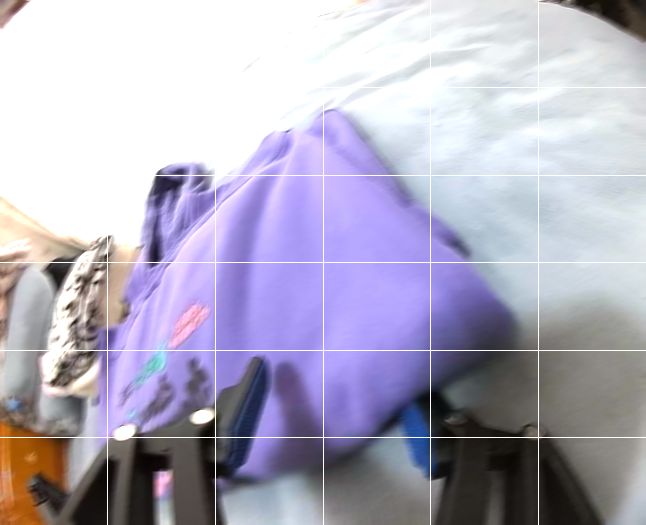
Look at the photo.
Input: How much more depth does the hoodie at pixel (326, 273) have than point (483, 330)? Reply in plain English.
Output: It's 4.4 centimeters farther away.
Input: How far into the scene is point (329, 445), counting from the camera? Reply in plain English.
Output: About 9.3 centimeters from the camera.
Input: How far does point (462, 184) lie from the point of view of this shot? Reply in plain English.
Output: That's 12.3 centimeters.
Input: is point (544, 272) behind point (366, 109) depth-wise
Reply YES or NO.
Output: NO
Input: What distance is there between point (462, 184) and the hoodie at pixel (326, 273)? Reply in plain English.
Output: I'd say 8.2 centimeters.
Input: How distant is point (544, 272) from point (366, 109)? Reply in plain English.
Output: Around 19.7 centimeters.
